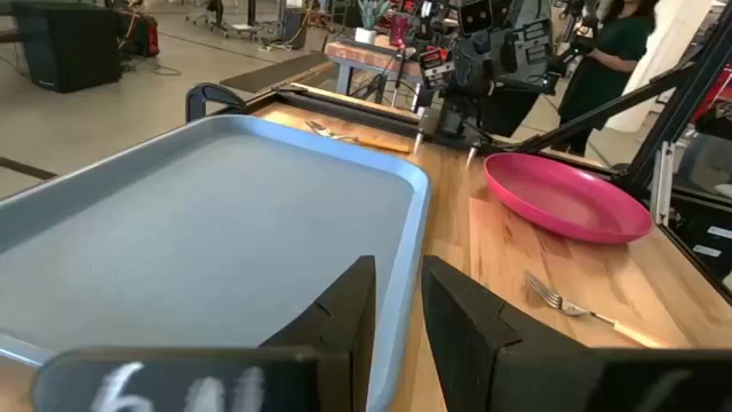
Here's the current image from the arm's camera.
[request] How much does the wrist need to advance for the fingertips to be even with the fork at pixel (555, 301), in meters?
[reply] 0.23 m
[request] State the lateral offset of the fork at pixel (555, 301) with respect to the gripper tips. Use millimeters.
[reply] 182 mm right
